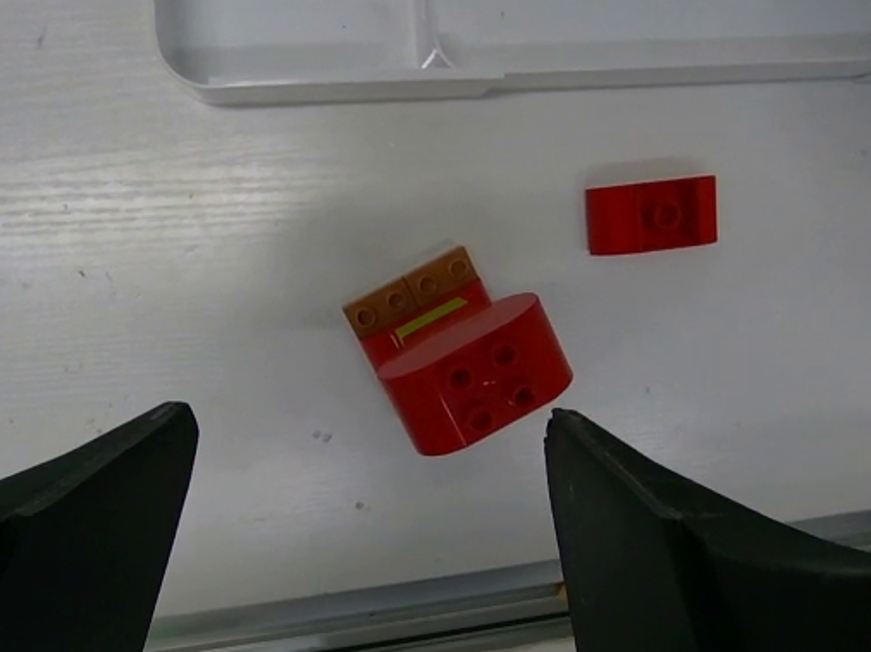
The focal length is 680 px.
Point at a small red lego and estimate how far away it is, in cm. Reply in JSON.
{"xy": [463, 360], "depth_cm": 21.9}
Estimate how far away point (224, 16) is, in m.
0.287
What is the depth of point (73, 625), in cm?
9.5
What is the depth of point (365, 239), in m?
0.313
